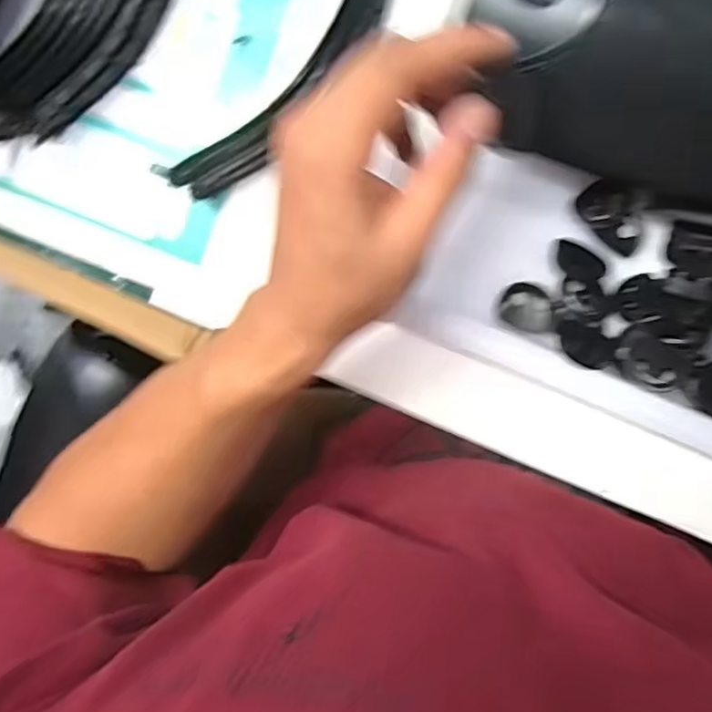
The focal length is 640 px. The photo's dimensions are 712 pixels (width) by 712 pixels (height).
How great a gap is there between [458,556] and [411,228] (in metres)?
0.159

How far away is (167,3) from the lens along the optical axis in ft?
1.436

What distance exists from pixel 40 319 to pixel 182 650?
1.434ft

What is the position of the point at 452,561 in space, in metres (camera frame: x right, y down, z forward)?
(0.049, 0.097, 0.306)

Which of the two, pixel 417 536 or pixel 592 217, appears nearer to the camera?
pixel 417 536

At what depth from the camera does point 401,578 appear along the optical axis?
28.7 centimetres

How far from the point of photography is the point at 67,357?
516mm

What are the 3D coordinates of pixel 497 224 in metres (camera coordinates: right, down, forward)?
(0.089, -0.081, 0.380)

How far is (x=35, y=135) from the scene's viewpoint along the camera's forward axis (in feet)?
1.531

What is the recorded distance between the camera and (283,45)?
0.428 meters

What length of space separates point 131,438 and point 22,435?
0.242 m

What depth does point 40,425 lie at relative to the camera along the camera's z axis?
1.741 ft

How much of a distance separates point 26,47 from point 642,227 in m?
0.389

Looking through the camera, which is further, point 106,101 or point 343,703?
point 106,101

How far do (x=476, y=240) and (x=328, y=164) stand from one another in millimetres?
163

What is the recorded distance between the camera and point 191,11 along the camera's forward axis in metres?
0.440

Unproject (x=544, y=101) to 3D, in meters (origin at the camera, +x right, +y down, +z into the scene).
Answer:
(0.107, -0.142, 0.340)

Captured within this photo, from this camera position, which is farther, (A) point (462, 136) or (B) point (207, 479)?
(B) point (207, 479)

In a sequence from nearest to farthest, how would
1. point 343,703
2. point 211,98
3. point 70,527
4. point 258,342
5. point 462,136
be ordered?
point 343,703
point 462,136
point 258,342
point 70,527
point 211,98

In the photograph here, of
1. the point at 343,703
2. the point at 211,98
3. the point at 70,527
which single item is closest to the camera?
the point at 343,703

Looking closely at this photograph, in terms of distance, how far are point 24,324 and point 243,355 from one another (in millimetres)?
383

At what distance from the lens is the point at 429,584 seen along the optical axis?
28.6 centimetres

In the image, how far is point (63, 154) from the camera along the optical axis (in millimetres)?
468
